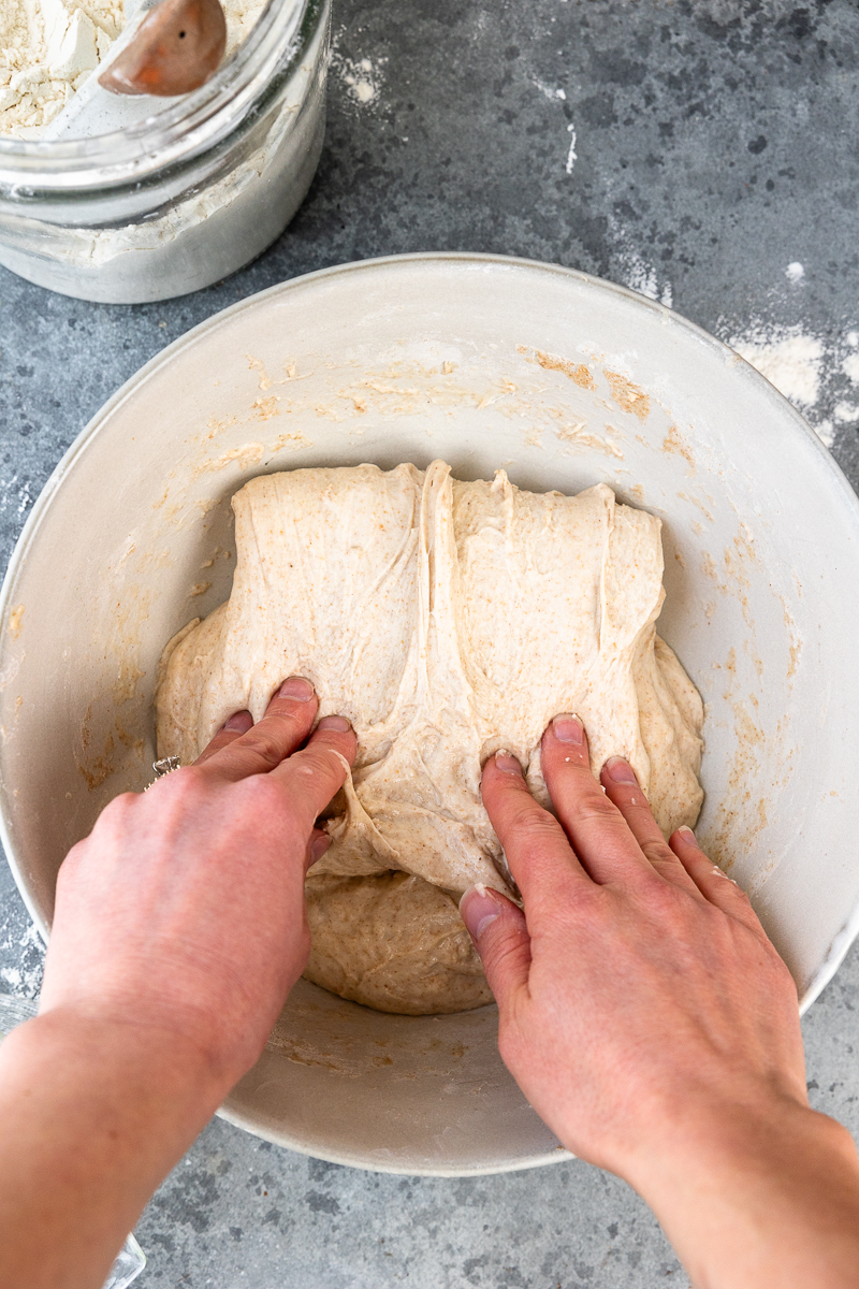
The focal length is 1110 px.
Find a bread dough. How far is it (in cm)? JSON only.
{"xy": [439, 655], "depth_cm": 49.4}
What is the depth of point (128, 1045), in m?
0.344
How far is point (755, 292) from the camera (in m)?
0.561
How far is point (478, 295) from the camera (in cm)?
43.7
